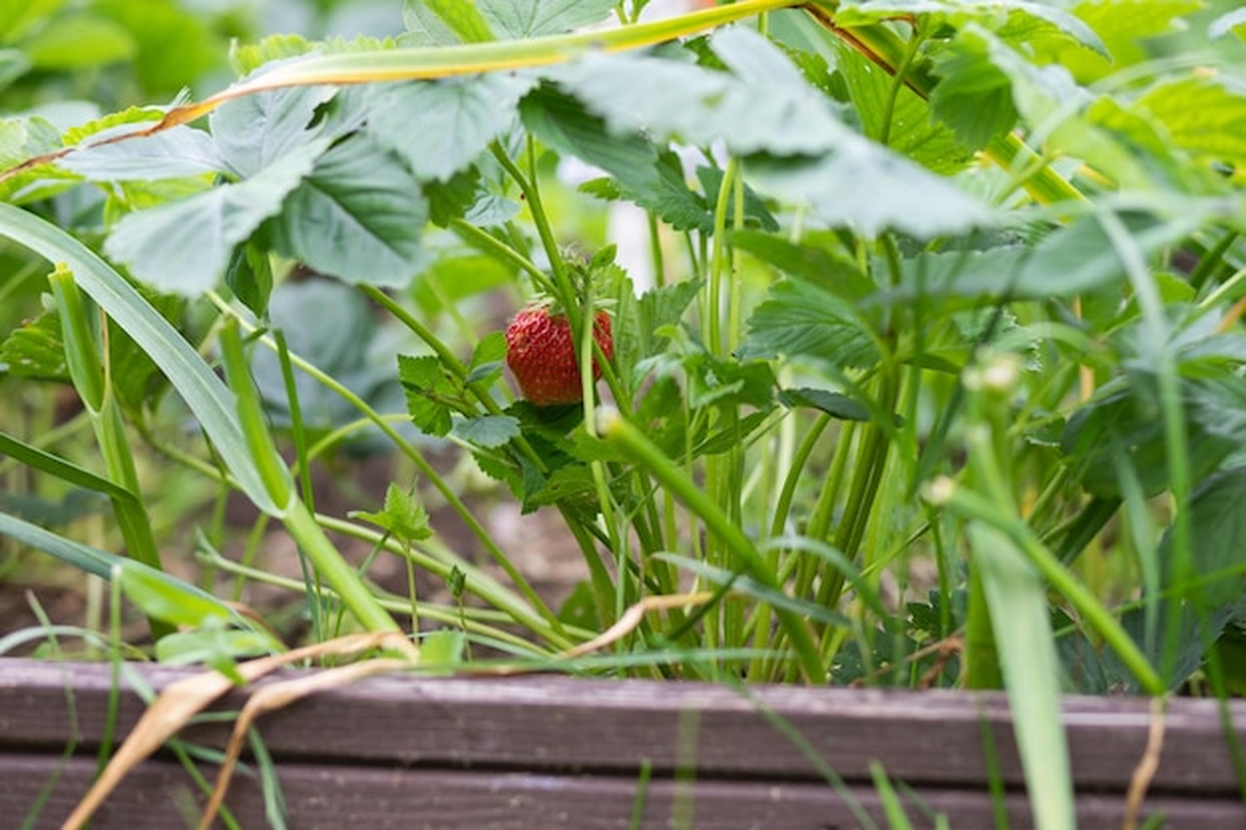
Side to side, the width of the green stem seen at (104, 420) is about 0.8 centimeters.
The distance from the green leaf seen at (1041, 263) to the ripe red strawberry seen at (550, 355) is 17.4 centimeters.
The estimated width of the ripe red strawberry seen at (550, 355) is 2.9 centimeters.
